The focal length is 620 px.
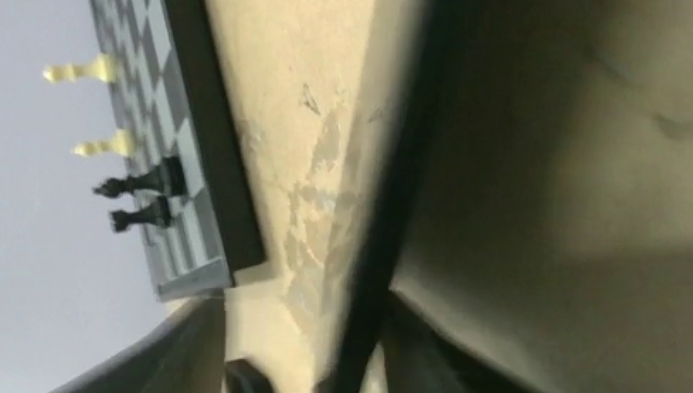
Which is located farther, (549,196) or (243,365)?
(243,365)

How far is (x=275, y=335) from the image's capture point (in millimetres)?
309

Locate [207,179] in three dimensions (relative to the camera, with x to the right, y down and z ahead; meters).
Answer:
(-0.066, -0.008, 0.287)

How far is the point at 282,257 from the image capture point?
272 millimetres

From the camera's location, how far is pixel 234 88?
0.941 ft

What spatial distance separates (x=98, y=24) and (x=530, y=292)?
1.738 ft

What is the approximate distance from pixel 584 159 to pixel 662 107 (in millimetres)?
18

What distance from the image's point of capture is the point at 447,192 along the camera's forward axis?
150 mm

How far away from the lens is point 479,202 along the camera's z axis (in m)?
0.140

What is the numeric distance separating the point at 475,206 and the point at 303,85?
95mm

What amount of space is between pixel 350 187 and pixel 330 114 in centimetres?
2.5

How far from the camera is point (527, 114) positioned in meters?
0.122

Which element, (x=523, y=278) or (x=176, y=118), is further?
(x=176, y=118)

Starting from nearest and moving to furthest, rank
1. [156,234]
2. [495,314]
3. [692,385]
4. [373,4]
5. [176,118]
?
1. [692,385]
2. [495,314]
3. [373,4]
4. [176,118]
5. [156,234]

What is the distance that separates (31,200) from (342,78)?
0.653m

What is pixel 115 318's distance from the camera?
75.0 centimetres

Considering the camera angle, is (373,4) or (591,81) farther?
(373,4)

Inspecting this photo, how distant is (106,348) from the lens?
74.3 cm

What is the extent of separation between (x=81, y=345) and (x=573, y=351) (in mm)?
729

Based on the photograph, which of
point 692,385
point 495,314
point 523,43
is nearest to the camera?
point 692,385

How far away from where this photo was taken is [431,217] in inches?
6.25

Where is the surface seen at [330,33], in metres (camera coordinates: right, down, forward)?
(-0.005, -0.049, 0.190)

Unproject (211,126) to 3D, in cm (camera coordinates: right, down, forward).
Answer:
(-6.4, -3.3, 29.1)
